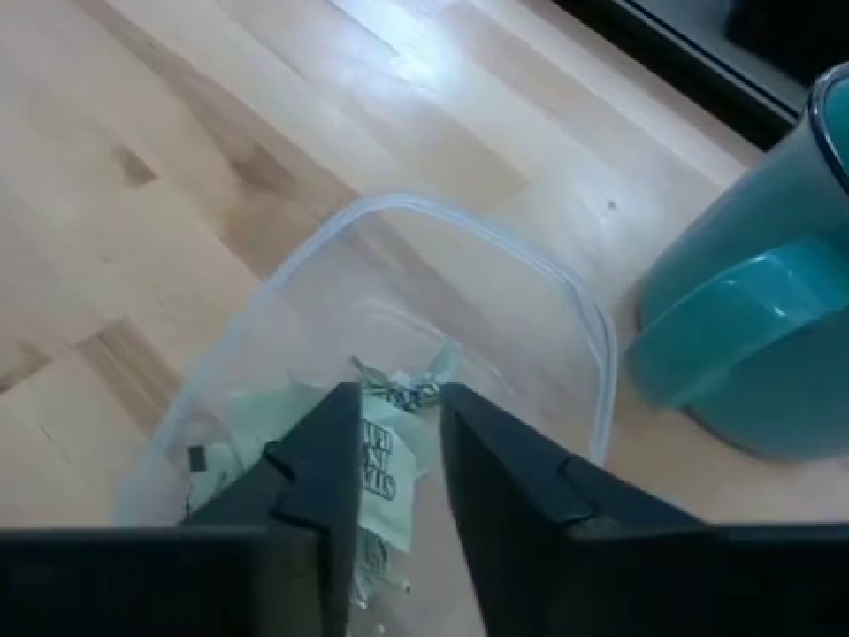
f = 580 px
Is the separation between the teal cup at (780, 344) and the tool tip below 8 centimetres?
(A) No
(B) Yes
(A)

